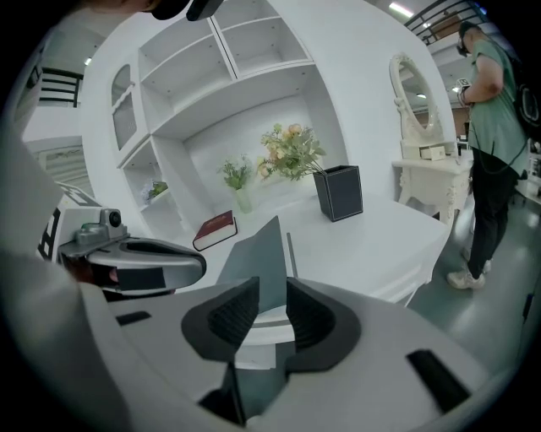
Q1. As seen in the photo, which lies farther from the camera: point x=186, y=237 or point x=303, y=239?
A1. point x=186, y=237

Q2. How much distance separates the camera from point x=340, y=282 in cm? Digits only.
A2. 17.7

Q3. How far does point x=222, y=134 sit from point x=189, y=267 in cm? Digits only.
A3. 68.6

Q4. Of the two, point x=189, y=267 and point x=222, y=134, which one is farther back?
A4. point x=222, y=134

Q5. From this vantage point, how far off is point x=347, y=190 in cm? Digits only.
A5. 27.8

